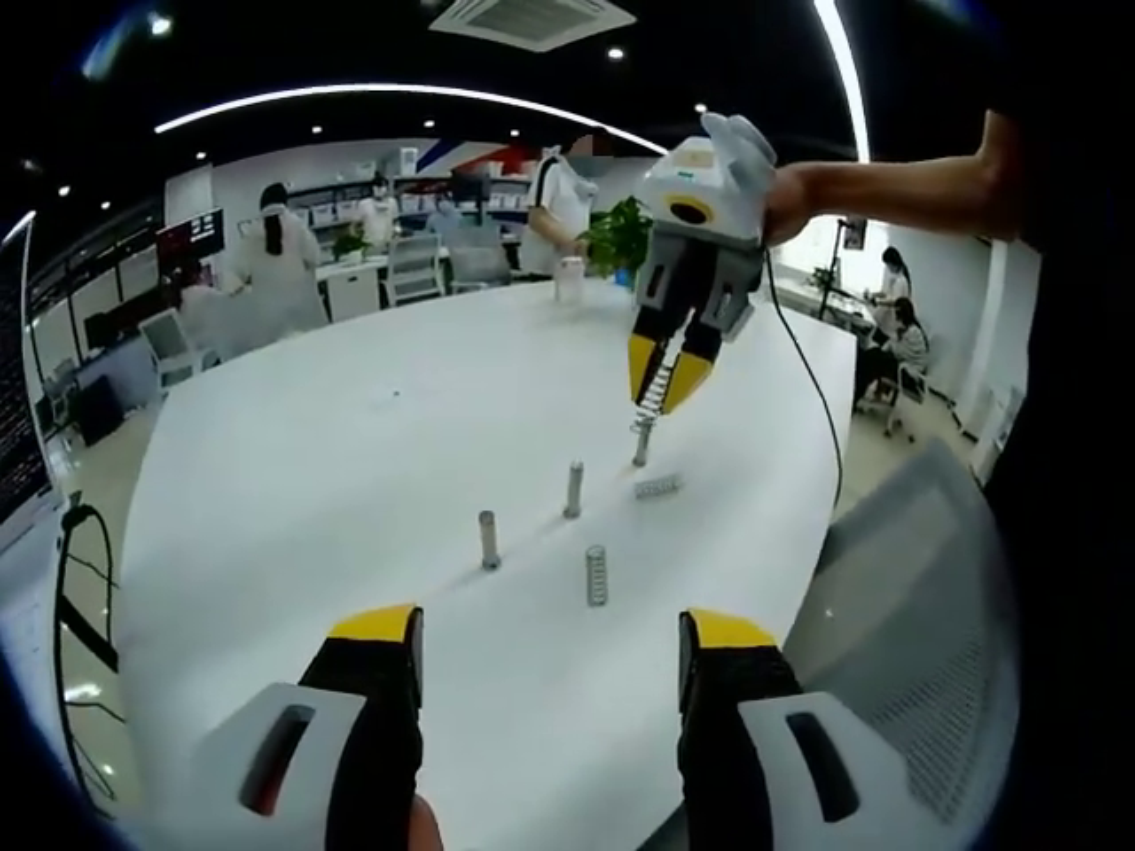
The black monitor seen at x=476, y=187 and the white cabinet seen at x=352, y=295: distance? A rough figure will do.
206 cm.
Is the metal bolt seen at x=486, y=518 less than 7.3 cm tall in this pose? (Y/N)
Y.
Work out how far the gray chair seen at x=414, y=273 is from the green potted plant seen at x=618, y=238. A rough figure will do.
253 cm.
